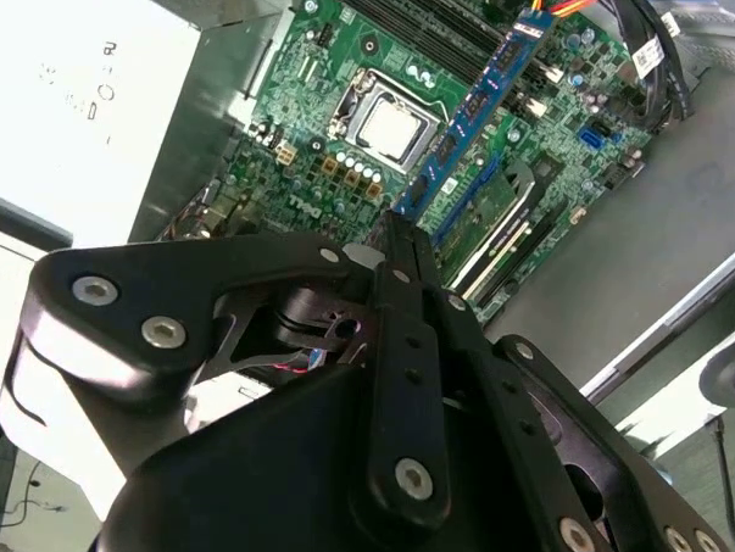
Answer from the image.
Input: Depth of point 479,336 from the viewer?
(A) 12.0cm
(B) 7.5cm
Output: (A) 12.0cm
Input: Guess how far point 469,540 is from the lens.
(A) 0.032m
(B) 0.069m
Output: (B) 0.069m
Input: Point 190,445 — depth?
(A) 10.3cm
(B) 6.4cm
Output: (B) 6.4cm
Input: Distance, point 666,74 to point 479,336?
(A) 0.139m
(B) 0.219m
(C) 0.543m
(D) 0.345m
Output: (B) 0.219m
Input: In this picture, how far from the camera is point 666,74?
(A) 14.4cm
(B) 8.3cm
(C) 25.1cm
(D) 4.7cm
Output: (C) 25.1cm
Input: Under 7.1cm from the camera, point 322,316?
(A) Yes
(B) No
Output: (B) No
